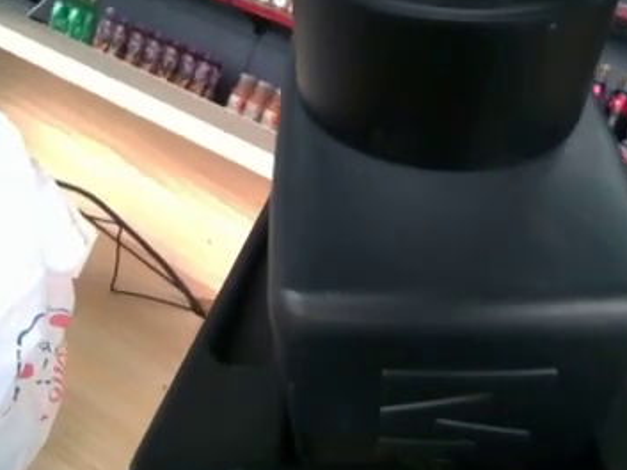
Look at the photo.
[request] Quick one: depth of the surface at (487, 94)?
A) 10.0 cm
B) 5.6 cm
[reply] B
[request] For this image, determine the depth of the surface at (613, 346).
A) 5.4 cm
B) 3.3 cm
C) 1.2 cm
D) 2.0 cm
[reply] A
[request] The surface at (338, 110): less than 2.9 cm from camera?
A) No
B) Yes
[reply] A
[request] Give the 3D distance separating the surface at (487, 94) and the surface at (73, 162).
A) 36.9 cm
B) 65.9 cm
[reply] B
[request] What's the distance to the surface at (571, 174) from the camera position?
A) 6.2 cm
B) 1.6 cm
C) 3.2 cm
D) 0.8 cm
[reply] A
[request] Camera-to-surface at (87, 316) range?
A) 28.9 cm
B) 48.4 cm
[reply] B
